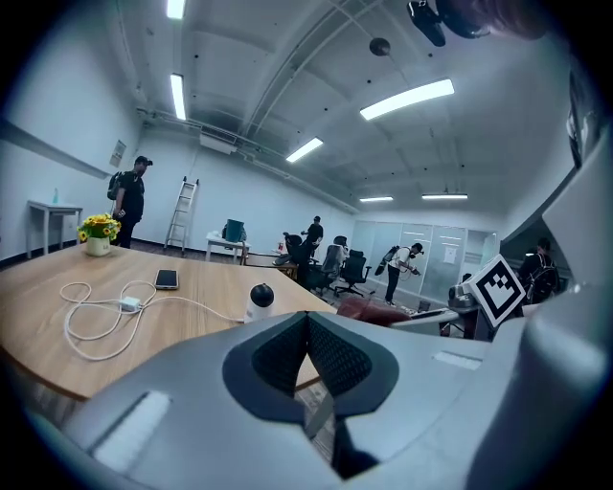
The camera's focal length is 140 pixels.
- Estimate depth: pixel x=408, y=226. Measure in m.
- approximately 4.65 m
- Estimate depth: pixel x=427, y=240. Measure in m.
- approximately 4.06 m
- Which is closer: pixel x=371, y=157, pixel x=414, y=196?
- pixel x=371, y=157
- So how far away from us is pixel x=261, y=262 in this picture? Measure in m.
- approximately 1.60 m
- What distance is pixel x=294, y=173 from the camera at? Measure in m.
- approximately 4.42 m
